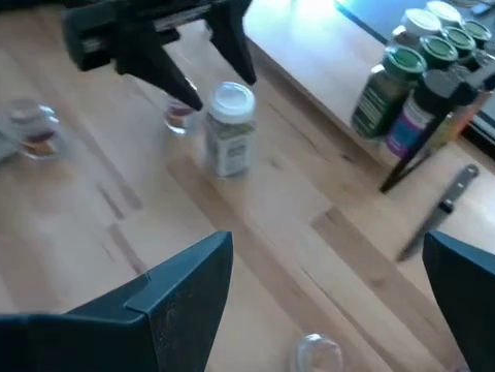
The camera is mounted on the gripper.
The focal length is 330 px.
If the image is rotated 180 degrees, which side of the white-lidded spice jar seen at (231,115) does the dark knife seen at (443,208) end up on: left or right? left
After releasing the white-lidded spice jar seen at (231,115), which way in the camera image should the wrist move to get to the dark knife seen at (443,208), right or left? right
